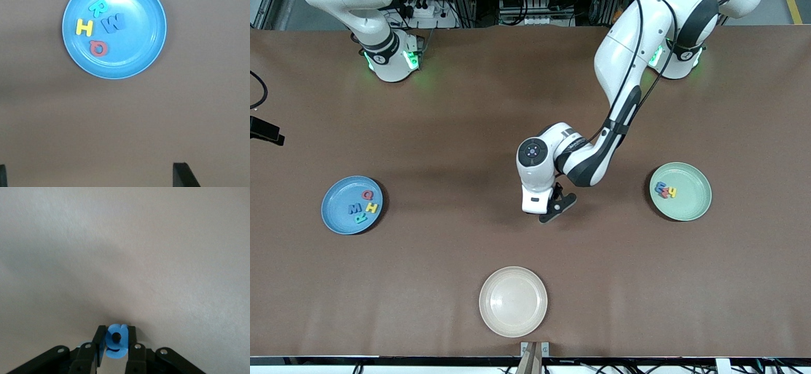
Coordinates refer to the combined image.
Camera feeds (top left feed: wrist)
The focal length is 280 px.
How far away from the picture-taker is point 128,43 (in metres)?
0.551

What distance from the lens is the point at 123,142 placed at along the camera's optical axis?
638mm

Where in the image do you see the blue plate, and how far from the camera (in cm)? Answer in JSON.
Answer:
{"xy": [148, 46], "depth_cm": 55.1}

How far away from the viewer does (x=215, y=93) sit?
609mm

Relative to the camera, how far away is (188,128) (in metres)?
0.635

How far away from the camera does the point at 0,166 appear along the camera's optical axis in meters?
0.150

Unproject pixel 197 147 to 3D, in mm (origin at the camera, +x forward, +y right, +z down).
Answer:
(654, 161, 121)

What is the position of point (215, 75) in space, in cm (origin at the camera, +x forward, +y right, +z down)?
(59.4, 18.7, -3.9)

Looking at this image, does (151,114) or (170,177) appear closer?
(151,114)

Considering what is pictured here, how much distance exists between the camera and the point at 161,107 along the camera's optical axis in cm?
61.2

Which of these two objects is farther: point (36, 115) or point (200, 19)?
point (36, 115)

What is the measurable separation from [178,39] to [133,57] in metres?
0.097

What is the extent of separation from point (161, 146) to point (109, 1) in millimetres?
334

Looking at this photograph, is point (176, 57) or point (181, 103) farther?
point (181, 103)

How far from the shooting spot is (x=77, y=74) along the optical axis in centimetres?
57.5

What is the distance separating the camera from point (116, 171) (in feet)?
2.175

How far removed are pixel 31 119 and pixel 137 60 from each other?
26.1cm

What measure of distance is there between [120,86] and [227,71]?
222mm
